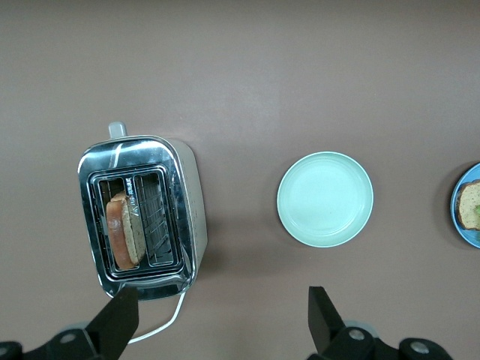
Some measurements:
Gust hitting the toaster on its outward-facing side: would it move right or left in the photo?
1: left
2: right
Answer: 2
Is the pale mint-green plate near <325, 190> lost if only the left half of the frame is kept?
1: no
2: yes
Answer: 2
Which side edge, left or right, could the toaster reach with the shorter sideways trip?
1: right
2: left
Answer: 2
